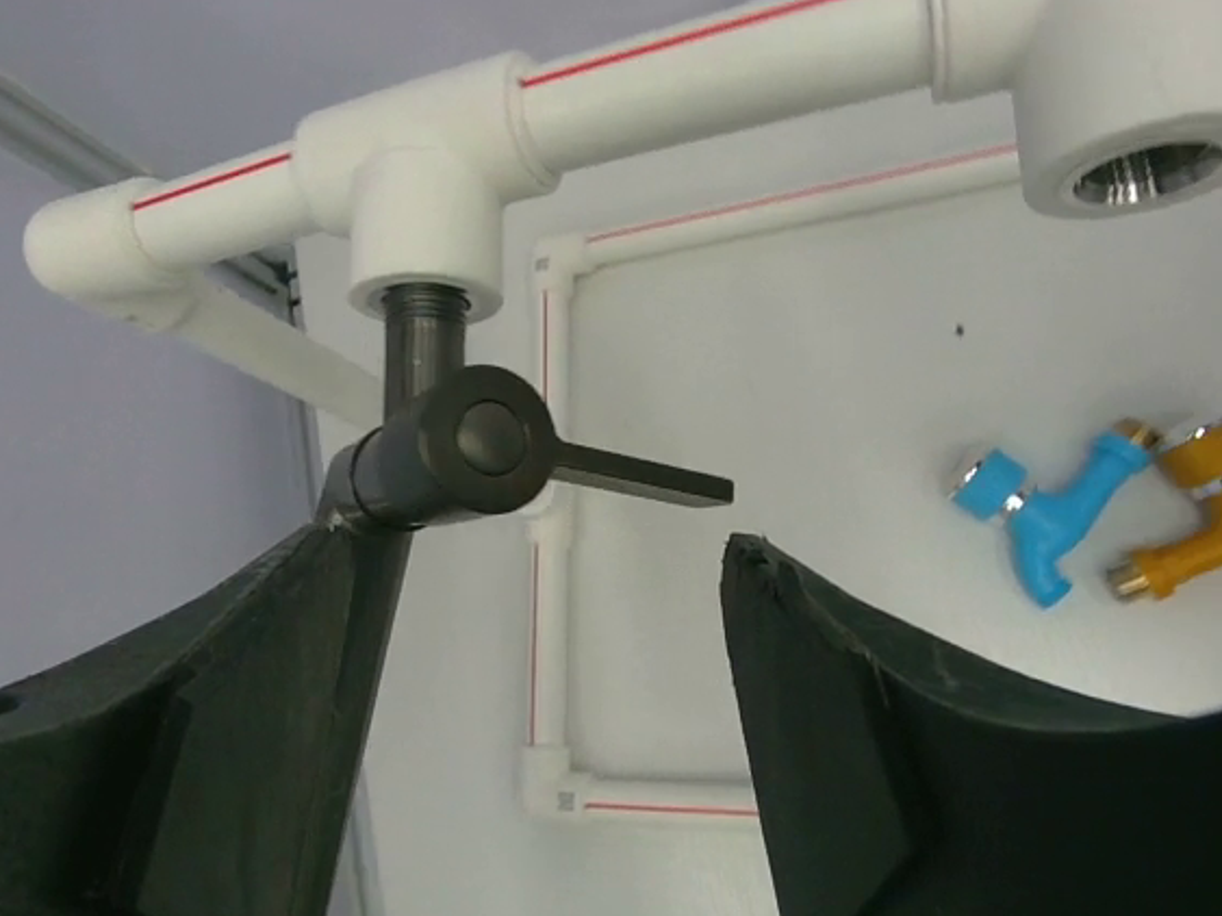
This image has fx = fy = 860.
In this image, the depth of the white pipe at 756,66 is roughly 17 cm.
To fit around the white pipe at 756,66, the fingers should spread 2 cm.
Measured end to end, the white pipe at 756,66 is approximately 8 cm.
